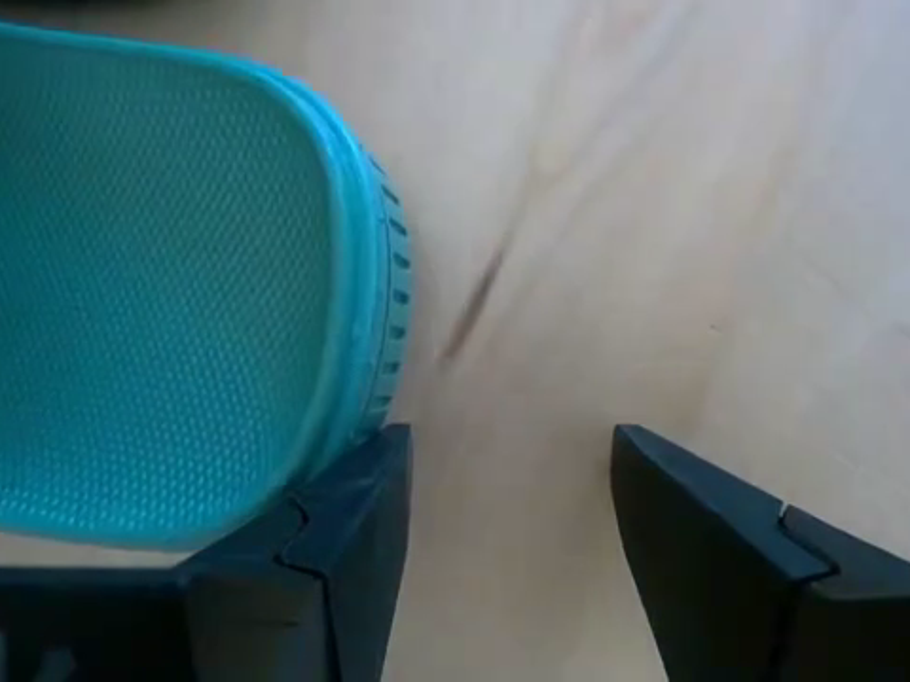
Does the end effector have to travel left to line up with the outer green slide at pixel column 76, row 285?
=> Yes.
